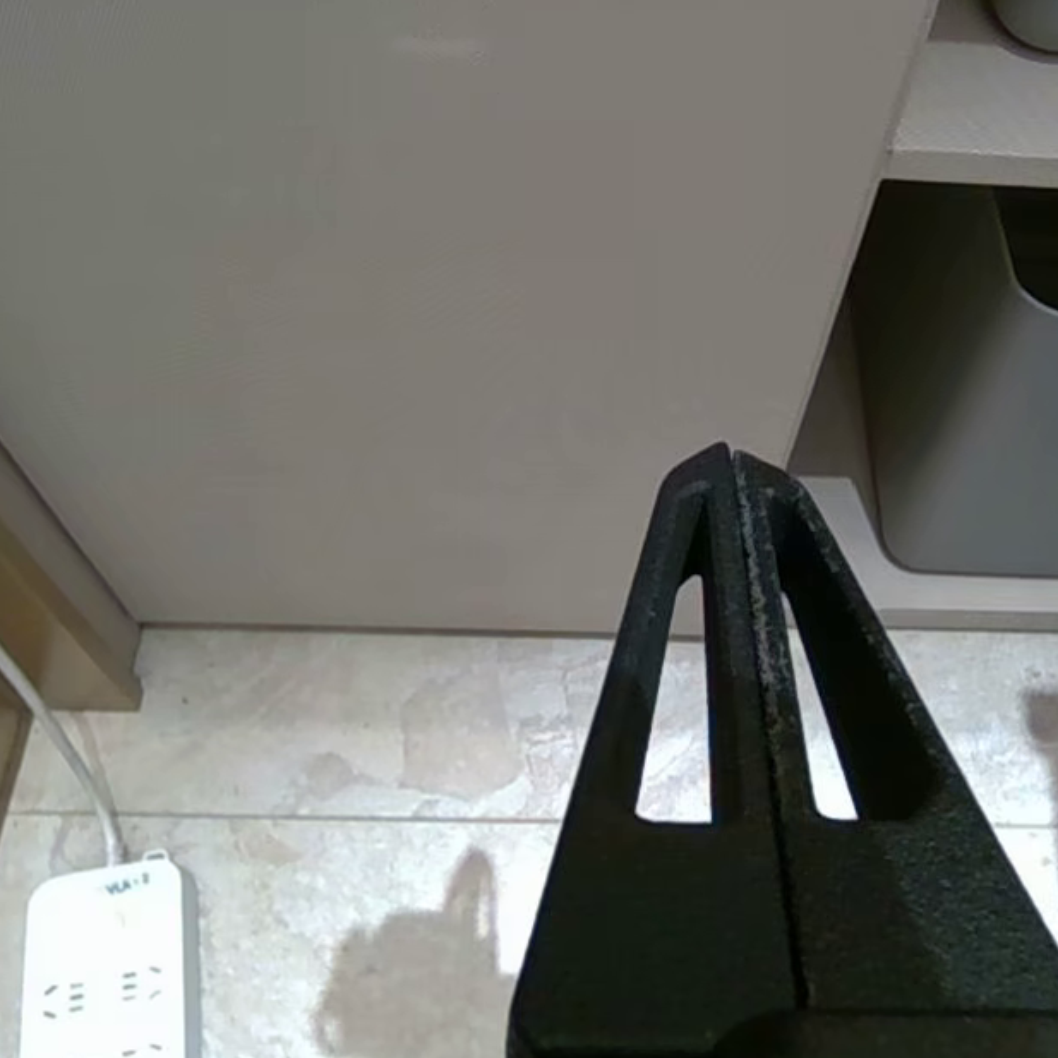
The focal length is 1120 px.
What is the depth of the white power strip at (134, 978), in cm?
68.8
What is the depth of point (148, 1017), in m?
0.671
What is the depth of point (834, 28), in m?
0.373
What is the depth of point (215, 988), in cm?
71.0
